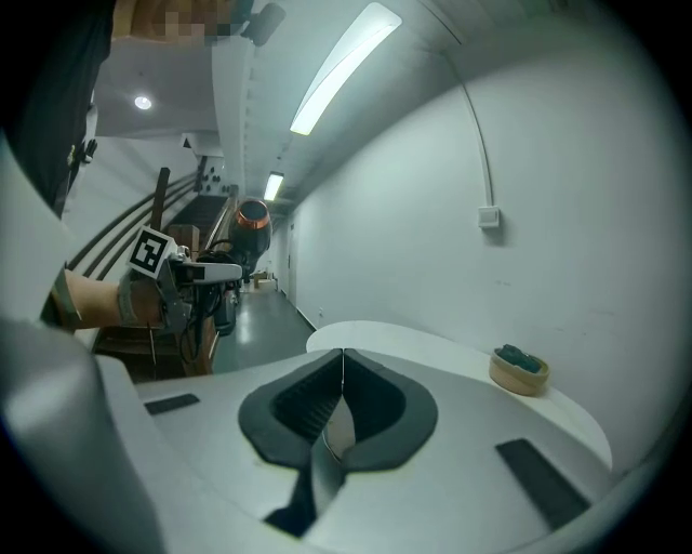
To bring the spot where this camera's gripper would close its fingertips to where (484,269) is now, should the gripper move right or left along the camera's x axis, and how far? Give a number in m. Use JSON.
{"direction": "right", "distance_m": 0.595}

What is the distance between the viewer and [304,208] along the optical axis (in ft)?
8.68

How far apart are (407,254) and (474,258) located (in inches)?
15.31

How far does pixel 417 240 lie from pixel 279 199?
10.624 ft

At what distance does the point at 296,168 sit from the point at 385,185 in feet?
6.30

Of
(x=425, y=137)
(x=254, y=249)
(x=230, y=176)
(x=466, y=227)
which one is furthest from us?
(x=230, y=176)

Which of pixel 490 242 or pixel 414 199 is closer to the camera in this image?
pixel 490 242

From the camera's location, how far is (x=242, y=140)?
1.38 m

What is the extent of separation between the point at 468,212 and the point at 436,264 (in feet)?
0.98

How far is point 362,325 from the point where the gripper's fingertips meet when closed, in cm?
84.1

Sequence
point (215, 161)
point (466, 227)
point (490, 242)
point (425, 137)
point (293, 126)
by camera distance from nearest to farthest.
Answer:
point (490, 242) < point (466, 227) < point (425, 137) < point (293, 126) < point (215, 161)

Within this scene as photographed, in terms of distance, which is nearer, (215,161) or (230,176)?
(230,176)

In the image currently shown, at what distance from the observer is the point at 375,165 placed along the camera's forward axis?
1144 mm

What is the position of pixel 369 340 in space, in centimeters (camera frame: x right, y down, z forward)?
(10.6, 31.3, 74.2)

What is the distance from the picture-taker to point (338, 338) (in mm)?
764

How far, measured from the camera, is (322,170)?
6.617 feet

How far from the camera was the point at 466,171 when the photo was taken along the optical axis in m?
0.59

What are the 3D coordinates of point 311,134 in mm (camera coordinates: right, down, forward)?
(-404, -1618, 1526)

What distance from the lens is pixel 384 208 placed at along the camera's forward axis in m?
1.10

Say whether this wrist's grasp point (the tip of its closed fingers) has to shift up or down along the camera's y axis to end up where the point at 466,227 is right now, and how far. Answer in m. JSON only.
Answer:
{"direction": "up", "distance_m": 0.268}

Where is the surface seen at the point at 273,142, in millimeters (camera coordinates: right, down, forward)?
(-930, -1668, 1619)

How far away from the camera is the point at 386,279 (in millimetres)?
1097

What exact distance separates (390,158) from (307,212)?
5.877 feet

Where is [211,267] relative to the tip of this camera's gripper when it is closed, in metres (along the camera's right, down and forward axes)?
(-0.205, -0.064, 0.106)

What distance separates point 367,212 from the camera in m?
1.26

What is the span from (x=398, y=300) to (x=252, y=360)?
176.4cm

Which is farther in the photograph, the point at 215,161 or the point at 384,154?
the point at 215,161
